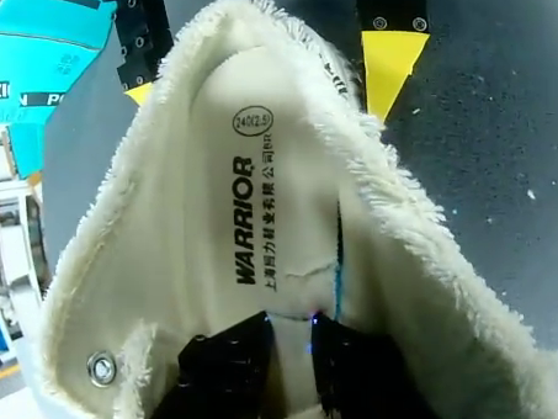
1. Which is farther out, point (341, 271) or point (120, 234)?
point (341, 271)
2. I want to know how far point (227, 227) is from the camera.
10.2 cm
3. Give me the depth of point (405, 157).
9.1 cm
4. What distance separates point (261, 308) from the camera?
10.7 cm
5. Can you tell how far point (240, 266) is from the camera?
10.5 cm
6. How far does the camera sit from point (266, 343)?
9.0 cm
